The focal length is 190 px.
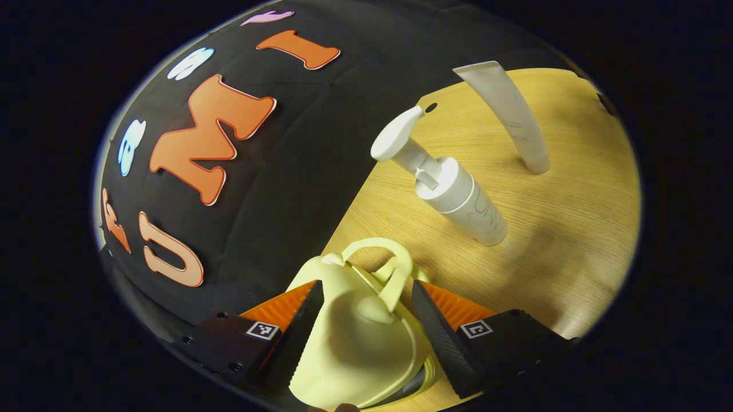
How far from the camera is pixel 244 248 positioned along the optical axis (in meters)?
0.519

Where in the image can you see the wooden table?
(573, 240)

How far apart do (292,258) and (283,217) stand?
0.588ft

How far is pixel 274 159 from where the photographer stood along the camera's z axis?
1.564 ft

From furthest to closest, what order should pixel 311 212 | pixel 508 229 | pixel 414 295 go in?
1. pixel 311 212
2. pixel 508 229
3. pixel 414 295

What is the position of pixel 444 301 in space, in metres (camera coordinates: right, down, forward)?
(0.052, 0.069, 0.100)

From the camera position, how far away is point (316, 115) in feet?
1.631

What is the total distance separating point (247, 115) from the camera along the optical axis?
1.308 ft

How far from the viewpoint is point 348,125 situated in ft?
1.777

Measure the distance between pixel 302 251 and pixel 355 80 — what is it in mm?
743

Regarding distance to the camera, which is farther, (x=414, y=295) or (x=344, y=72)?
(x=344, y=72)

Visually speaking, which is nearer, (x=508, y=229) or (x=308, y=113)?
(x=508, y=229)

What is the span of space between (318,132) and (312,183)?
187 mm

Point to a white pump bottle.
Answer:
[458, 194]

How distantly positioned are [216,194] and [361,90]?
63.1cm

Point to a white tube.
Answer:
(515, 114)

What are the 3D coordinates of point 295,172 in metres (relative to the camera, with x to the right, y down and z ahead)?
(-0.212, -0.128, 0.516)

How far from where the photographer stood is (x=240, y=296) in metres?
0.517

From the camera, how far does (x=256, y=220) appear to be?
525 millimetres

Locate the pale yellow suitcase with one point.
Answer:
[355, 343]

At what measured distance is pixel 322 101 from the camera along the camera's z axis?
1.611 feet
